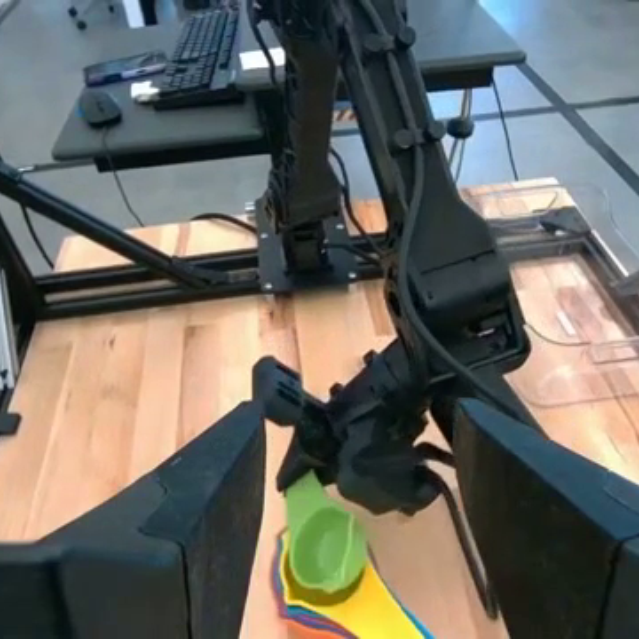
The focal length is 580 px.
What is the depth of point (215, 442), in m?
0.085
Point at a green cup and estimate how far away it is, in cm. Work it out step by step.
Pixel: (325, 529)
Edges: (324, 490), (329, 592)
Size in pixels = √((329 − 324)² + (592 − 490)²) = 102 px
True size ≈ 7.7 cm
Depth = focal length × true size / size in pixels = 580 × 7.7 / 102 = 43.8 cm
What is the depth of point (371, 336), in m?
0.687
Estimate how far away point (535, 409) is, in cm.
59.7
